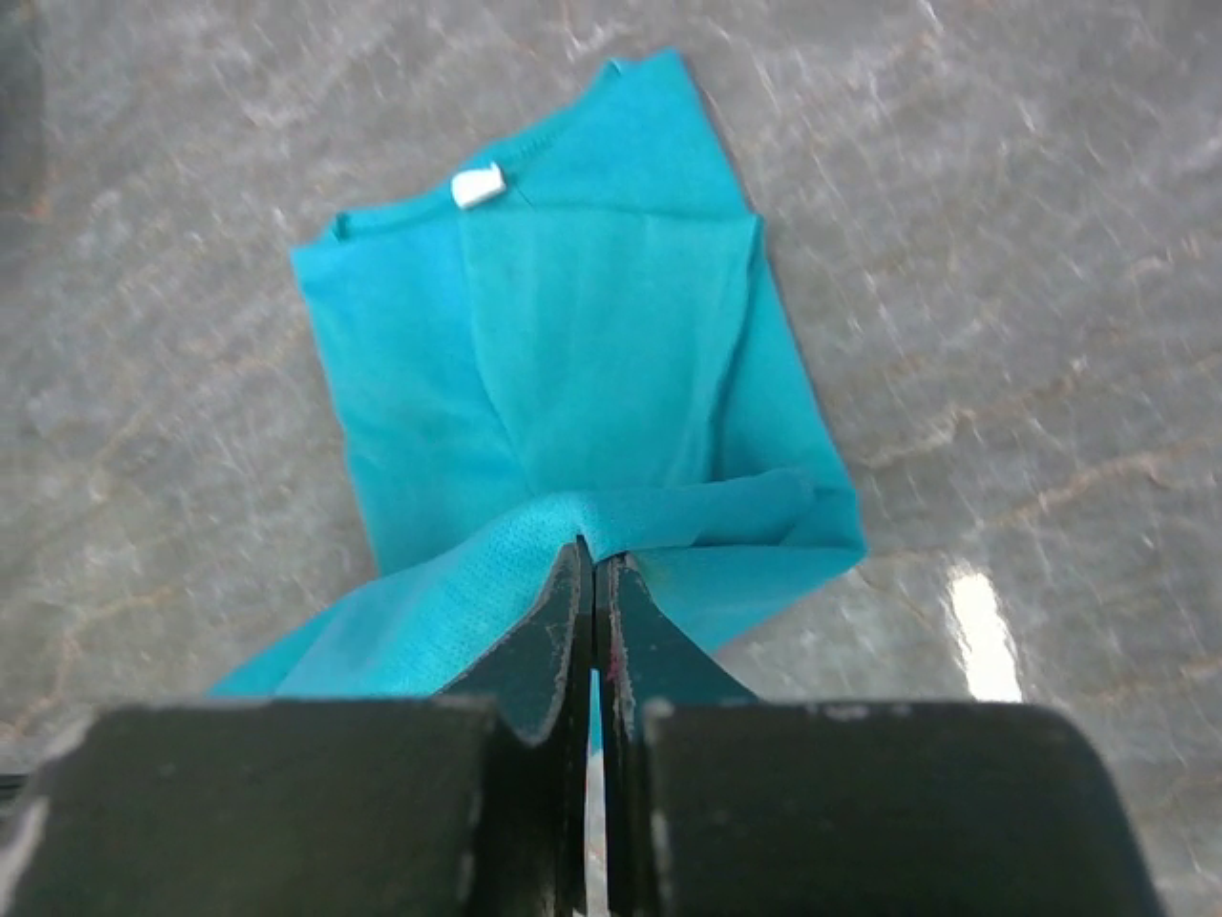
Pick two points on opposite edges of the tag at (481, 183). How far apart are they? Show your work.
True size ≈ 2.5 cm
Opposite edges: (454, 193), (503, 177)
Size in pixels = √((503 - 454)² + (193 - 177)²) = 52 px
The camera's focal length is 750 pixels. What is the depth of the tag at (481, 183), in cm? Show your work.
Depth = focal length · true size / size in pixels = 750 · 2.5 / 52 = 36.1 cm
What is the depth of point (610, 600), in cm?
11.2
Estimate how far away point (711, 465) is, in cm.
30.3
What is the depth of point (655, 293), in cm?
32.1
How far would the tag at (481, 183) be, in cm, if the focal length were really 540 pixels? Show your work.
Depth = focal length · true size / size in pixels = 540 · 2.5 / 52 = 26.0 cm
